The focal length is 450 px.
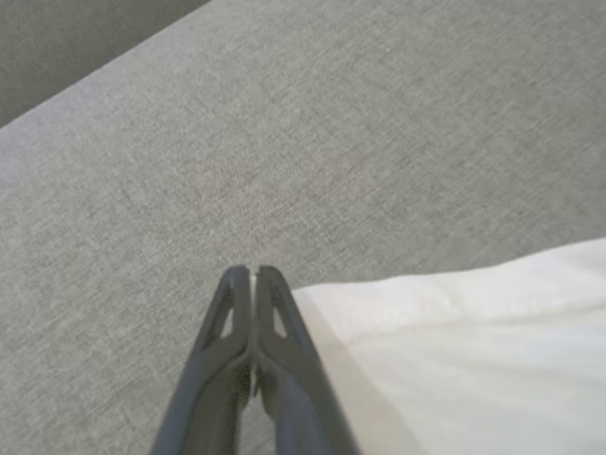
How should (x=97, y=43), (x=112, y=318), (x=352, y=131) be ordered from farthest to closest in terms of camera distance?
(x=97, y=43) → (x=352, y=131) → (x=112, y=318)

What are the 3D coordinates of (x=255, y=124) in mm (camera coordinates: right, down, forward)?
(-15, -32, 140)

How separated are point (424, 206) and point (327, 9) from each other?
3.25 inches

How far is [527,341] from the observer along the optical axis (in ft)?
0.370

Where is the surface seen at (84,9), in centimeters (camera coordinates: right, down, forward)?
(-12.7, -12.7, 24.8)

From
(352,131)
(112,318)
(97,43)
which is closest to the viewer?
(112,318)

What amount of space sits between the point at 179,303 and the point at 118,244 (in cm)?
2.7

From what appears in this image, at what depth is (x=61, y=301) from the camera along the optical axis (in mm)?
118

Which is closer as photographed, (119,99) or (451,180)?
(451,180)

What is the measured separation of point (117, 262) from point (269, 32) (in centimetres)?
9.5

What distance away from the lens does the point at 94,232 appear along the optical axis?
12.7 cm

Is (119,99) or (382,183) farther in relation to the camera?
(119,99)

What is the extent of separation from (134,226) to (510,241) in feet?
0.337

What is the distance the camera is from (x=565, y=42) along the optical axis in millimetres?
148

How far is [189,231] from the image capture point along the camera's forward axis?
0.126m

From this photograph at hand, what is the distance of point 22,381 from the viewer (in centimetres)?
10.9

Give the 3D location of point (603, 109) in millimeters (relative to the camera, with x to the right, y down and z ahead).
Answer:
(86, -34, 138)

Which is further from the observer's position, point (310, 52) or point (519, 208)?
point (310, 52)

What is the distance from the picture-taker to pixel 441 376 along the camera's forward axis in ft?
0.365

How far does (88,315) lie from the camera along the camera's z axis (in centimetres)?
11.6

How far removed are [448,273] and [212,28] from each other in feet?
0.391

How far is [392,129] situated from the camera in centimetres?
13.7

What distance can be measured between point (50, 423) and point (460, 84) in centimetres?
15.0
